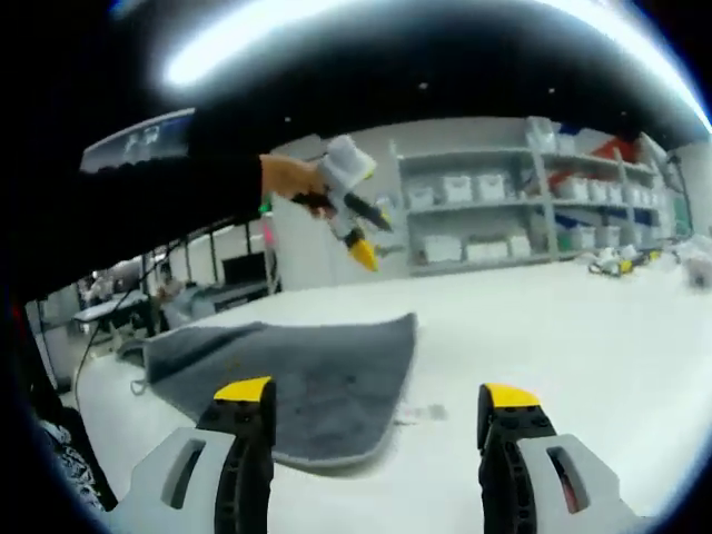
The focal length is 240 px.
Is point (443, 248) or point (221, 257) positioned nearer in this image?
point (443, 248)

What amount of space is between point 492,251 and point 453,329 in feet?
7.280

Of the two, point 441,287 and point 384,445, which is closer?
point 384,445

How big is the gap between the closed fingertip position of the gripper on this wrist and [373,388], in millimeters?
106

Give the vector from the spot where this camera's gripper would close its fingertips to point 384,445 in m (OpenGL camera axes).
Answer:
(-0.001, -0.072, -0.019)

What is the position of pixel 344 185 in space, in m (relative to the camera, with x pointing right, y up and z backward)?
(-0.038, 0.132, -0.317)

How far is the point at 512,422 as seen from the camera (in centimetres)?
6.6

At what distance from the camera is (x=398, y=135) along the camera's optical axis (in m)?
2.668

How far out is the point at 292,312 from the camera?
2.333 feet

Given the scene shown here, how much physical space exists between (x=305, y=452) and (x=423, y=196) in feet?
7.774

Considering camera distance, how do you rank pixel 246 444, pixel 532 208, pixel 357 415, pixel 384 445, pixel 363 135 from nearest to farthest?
pixel 246 444
pixel 384 445
pixel 357 415
pixel 532 208
pixel 363 135

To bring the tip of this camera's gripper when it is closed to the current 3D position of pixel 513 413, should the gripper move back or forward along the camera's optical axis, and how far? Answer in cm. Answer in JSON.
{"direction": "back", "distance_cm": 5.7}

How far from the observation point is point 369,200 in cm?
282.2

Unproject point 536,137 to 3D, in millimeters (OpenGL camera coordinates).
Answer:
(1803, 1532, -1753)

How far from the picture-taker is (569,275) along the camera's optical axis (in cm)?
62.0

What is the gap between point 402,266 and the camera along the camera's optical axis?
2823 mm

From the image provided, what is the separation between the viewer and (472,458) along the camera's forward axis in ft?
0.376

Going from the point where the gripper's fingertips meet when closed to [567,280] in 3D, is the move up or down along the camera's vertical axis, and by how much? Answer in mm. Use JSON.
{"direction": "up", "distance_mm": 46}

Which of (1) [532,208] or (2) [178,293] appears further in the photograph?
(1) [532,208]

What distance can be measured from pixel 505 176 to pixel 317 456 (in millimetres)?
3164

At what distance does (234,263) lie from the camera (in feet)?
12.106

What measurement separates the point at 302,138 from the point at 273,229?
1328mm

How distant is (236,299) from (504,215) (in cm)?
330.9

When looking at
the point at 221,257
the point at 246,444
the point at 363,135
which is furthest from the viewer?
the point at 221,257

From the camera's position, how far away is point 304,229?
9.336 feet

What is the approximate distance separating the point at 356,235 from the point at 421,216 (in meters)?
2.558

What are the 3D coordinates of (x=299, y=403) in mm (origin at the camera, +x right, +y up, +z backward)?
(-70, -122, -201)
